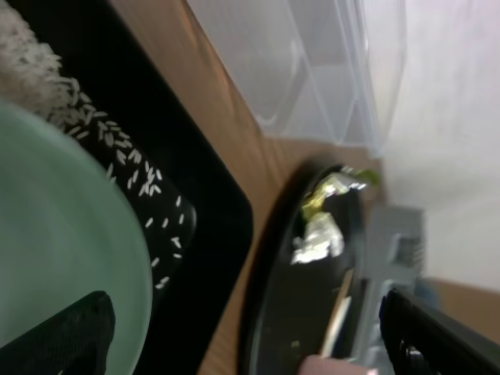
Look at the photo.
Operator: Tell me the sideways offset of the pale green bowl seen at (x=29, y=239) relative to the end effector. [inches] Positive means right.
Robot: -3.4
Operator: What's the offset between my fingertips and the shallow black rectangular tray seen at (x=77, y=25), per axis of my own frame? [inches] Positive means right and down and forward.
Robot: -2.5, -2.8, 2.8
Operator: From the tips of the fingers, how far forward along the approach axis is the pale green bowl seen at (x=29, y=239)? [inches]
Robot: 1.6
